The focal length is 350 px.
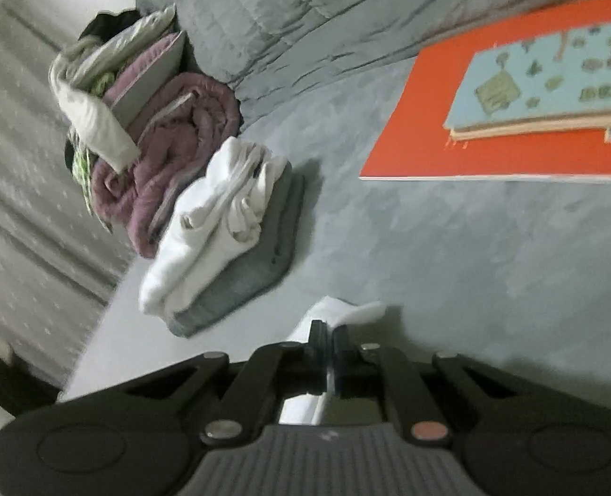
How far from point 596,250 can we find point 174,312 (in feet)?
1.209

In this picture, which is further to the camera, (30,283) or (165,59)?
(30,283)

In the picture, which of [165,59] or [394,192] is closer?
[394,192]

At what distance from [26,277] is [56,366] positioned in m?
0.714

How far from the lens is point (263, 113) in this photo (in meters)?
0.755

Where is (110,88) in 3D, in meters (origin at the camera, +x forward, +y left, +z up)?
(0.770, 0.532, 0.424)

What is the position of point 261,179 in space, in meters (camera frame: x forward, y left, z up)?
(0.312, 0.040, 0.062)

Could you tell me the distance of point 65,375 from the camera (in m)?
2.121

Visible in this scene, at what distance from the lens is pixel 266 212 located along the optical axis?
311mm

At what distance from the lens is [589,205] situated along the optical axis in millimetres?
113

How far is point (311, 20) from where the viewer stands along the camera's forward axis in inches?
17.55

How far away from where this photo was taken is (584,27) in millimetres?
132

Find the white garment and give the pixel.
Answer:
(348, 311)

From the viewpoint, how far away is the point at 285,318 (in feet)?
0.845

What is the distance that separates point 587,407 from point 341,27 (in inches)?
19.01

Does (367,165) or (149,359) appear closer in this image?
(367,165)

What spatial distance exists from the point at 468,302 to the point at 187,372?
120 millimetres

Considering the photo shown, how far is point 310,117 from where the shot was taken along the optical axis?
1.477 feet
